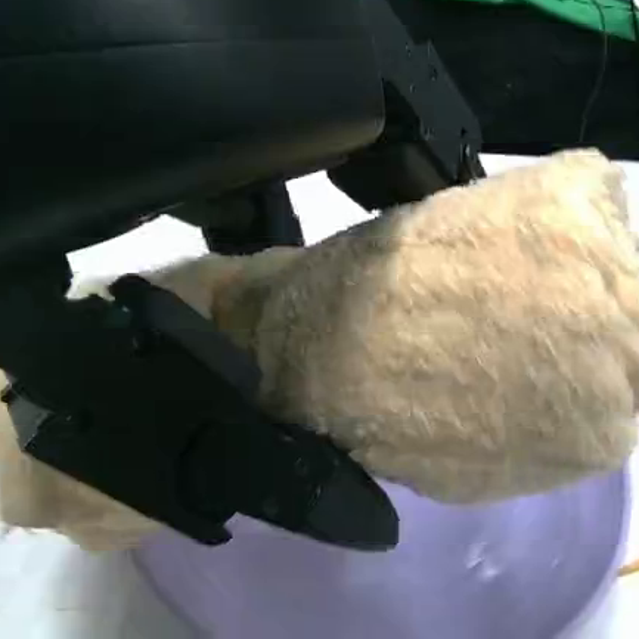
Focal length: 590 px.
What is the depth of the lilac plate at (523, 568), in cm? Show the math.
True size ≈ 15.2 cm
Opposite edges: (150, 580), (620, 553)
Size in pixels = √((620 − 150)² + (580 − 553)²) = 471 px
Depth = focal length × true size / size in pixels = 590 × 15.2 / 471 = 19.0 cm
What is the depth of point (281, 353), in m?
0.108
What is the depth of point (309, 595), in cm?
19.3
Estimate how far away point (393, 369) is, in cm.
10.2
